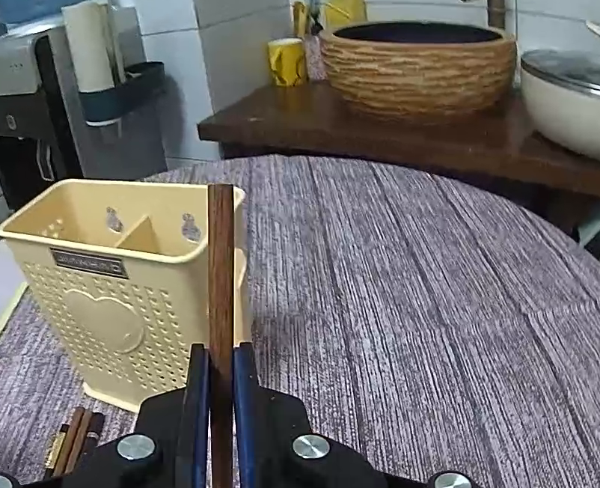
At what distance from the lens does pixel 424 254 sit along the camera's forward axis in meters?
0.452

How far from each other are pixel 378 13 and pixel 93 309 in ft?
3.423

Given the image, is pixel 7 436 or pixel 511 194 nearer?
pixel 7 436

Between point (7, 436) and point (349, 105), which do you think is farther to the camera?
point (349, 105)

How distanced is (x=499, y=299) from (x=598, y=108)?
1.219 ft

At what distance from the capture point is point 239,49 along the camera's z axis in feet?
3.140

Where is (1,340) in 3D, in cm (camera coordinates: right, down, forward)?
(-28.3, 9.6, 36.7)

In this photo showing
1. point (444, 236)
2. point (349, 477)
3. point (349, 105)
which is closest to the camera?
point (349, 477)

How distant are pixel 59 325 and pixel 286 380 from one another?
6.59 inches

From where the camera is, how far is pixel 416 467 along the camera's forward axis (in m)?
0.262

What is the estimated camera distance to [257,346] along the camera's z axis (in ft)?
1.189

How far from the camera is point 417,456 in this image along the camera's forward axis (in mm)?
269

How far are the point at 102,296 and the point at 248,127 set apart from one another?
64.1 cm

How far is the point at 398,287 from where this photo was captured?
413mm

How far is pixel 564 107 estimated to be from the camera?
22.65 inches

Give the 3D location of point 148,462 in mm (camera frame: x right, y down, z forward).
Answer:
(-25, 39, 71)

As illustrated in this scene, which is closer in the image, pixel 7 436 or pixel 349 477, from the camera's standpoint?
pixel 349 477

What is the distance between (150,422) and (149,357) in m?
0.188

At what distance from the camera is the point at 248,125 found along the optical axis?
832mm

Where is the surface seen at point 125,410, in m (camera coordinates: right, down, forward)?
(-0.125, 0.124, 0.307)

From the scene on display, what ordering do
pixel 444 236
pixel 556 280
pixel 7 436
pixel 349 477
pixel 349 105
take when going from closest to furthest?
1. pixel 349 477
2. pixel 7 436
3. pixel 556 280
4. pixel 444 236
5. pixel 349 105

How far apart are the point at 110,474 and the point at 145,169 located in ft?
3.297

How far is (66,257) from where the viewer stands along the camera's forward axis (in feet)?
0.741
